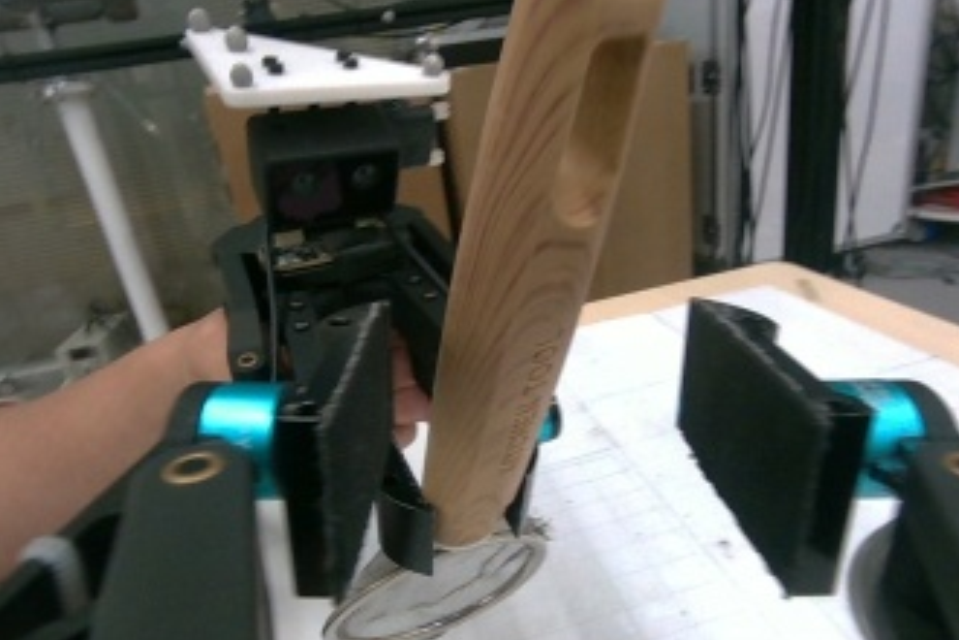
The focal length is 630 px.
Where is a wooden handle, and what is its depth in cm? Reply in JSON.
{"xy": [582, 24], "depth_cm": 6.8}
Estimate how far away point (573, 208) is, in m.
0.082
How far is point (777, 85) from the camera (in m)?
1.353
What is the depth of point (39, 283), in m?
2.339
